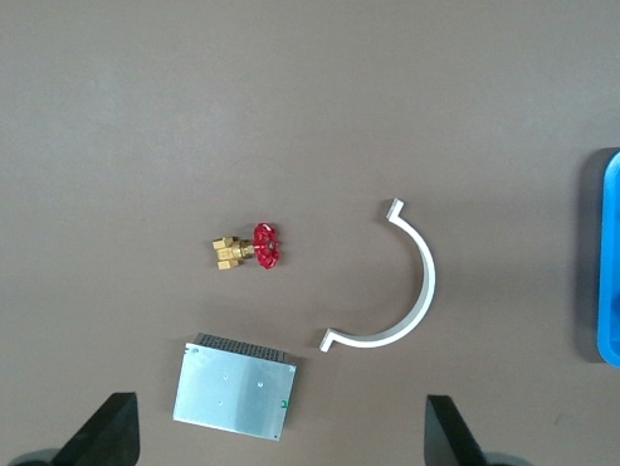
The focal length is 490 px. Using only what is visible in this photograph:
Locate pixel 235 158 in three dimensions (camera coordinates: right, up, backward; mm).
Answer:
(-86, 87, -567)

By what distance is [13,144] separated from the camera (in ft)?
1.847

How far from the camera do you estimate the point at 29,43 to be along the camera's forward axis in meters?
0.548

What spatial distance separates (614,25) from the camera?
55.0 cm

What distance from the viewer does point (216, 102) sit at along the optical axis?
0.558m

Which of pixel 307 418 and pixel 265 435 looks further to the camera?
pixel 307 418

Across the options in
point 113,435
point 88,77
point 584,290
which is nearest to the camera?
point 113,435

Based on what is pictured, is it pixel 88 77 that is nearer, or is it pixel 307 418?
pixel 88 77

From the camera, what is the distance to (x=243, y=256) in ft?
1.833

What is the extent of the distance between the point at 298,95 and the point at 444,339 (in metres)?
0.342

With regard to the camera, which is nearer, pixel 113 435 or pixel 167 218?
pixel 113 435

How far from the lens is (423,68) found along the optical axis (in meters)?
0.555

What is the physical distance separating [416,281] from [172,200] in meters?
0.306

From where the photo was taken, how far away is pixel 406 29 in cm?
54.9

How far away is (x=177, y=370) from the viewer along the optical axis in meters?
0.602

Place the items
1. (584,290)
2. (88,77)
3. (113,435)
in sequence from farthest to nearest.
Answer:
(584,290)
(88,77)
(113,435)

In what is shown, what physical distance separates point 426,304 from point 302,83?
292 millimetres

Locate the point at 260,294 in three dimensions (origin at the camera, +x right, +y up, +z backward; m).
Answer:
(-0.059, -0.074, -0.589)

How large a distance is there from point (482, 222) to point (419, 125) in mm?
137

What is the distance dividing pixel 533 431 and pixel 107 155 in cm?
62.7

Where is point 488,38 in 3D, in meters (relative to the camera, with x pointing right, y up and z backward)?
(0.203, 0.220, -0.551)

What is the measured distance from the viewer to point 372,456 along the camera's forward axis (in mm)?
619

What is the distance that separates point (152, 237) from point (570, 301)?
513 millimetres
